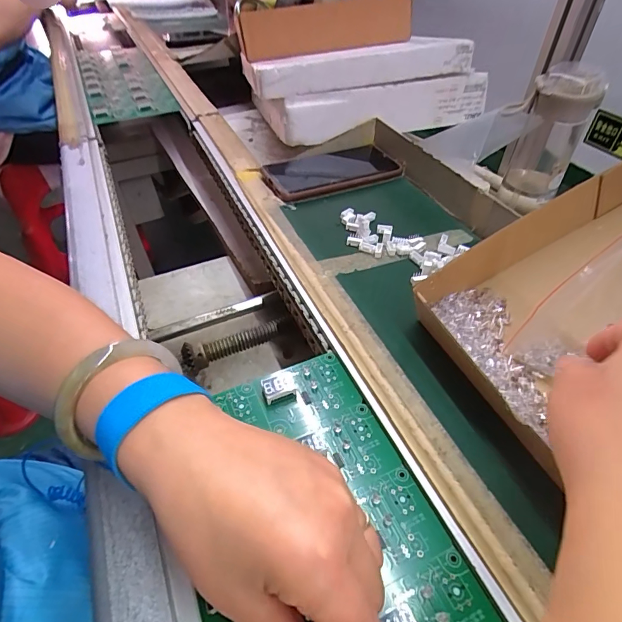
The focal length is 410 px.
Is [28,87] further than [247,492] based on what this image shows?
Yes

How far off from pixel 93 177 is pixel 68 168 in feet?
0.122

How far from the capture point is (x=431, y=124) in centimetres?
57.3

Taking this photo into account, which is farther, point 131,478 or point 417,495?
point 417,495

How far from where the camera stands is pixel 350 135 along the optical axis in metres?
0.556

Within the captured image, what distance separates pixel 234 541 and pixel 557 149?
2.065 feet

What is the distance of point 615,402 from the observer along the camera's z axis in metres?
0.136

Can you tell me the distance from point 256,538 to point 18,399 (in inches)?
7.73

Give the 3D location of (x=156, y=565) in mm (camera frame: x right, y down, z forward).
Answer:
(-82, 135, 217)

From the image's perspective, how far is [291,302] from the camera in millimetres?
405

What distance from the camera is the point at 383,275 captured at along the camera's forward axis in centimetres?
37.6

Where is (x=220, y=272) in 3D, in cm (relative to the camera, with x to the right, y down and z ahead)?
(-12.5, -5.4, 56.4)

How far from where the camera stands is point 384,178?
51.2 cm

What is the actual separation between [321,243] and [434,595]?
36.9 centimetres

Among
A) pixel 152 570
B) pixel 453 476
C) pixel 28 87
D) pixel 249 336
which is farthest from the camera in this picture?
pixel 28 87

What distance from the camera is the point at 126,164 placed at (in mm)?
997

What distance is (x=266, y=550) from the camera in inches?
6.03

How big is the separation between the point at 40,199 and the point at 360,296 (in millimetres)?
1429

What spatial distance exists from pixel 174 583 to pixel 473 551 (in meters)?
0.161

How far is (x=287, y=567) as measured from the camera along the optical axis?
0.495 ft

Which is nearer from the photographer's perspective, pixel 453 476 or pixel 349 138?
pixel 453 476

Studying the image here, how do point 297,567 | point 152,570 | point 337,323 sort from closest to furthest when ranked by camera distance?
point 297,567 → point 152,570 → point 337,323

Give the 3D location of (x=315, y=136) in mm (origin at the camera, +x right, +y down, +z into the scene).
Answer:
(6, -237, 555)
